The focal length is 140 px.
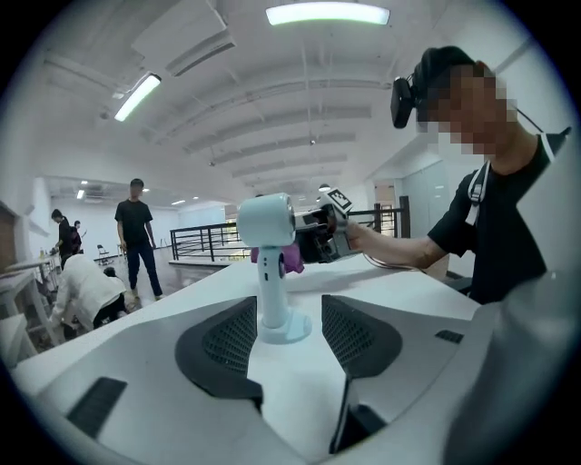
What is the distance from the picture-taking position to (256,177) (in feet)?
18.649

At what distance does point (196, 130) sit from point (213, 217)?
3463 millimetres

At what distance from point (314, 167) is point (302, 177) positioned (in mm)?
797

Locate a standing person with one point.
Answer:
(136,231)

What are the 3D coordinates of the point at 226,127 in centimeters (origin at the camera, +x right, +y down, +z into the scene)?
(-157.5, -261.8, 279.2)

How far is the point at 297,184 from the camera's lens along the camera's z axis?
6.247 metres

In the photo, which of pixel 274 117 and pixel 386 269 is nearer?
pixel 386 269

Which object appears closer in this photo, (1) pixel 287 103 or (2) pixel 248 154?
(1) pixel 287 103

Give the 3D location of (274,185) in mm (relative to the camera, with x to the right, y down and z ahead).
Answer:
(-697, -2173, 6253)

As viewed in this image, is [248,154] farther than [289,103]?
Yes

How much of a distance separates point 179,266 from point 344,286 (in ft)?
13.059

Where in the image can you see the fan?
(268,264)

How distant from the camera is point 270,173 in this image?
213.71 inches

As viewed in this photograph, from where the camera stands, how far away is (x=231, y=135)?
300.4 cm

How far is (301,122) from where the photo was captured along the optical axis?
2803 mm

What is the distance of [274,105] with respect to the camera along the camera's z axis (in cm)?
236.3

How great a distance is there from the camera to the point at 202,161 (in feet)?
13.106

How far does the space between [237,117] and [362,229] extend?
3719mm

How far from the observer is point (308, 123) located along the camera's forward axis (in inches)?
119.70
